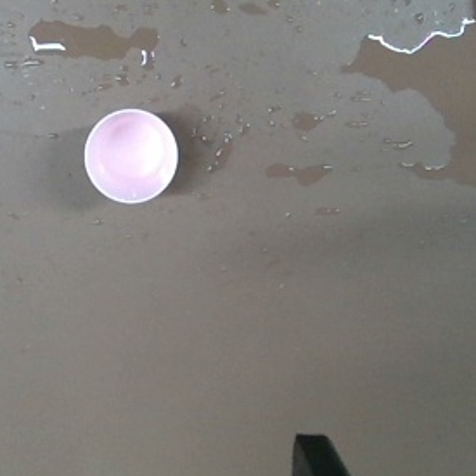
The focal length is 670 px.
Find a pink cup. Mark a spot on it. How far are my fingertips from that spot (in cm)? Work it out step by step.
Where the fingertips would meet: at (96, 472), depth ~ 16.4 cm
Pink cup: at (130, 154), depth ~ 59.1 cm
Ahead = object depth - fingertip depth = 59.1 - 16.4 = 42.7 cm
Right of the fingertips ~ 0.3 cm
Down from the fingertips ~ -11.8 cm
Straight-line distance = sqrt(ahead**2 + right**2 + down**2) = sqrt(42.7**2 + 0.3**2 + (-11.8)**2) = 44.3 cm
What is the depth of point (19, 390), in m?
0.678
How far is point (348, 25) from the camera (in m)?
0.607
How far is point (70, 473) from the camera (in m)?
0.694
